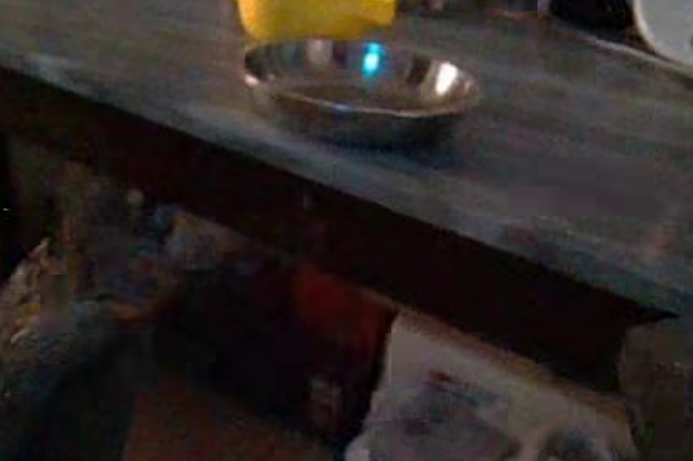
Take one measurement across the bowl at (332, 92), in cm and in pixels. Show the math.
True size ≈ 13.8 cm
Endpoints: (251, 89), (478, 98)
Size in pixels = √((478 - 251)² + (98 - 89)²) = 227 px
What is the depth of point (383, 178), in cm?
40.3
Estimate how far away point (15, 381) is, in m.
0.07
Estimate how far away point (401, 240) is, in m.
0.42
